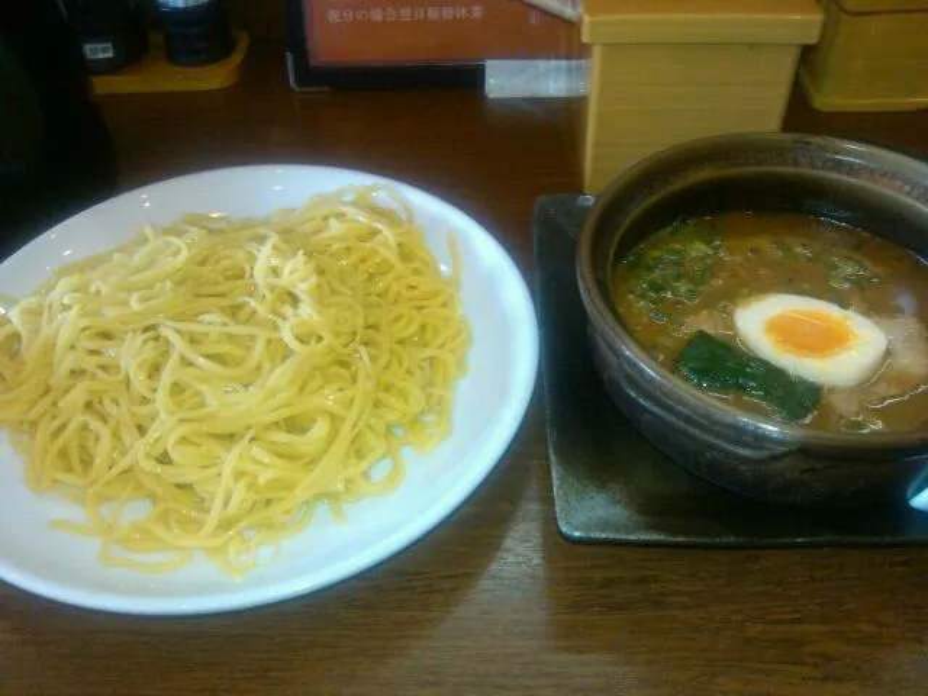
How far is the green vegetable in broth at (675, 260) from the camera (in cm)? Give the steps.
Edges: (621, 261), (714, 260)
Real span ≈ 3.7 cm
Span in the image = √((714 − 621)² + (261 − 260)²) = 93 px
Focal length ≈ 970 px
Distance from the camera = focal length × real span ÷ span in the image = 970 × 3.7 ÷ 93 = 38.6 cm
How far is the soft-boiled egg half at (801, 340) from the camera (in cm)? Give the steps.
Edges: (734, 310), (881, 362)
Real span ≈ 5.8 cm
Span in the image = √((881 − 734)² + (362 − 310)²) = 156 px
Distance from the camera = focal length × real span ÷ span in the image = 970 × 5.8 ÷ 156 = 36.1 cm
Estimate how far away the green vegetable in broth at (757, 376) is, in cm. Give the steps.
Edges: (681, 349), (813, 412)
Real span ≈ 5.1 cm
Span in the image = √((813 − 681)² + (412 − 349)²) = 146 px
Distance from the camera = focal length × real span ÷ span in the image = 970 × 5.1 ÷ 146 = 33.9 cm
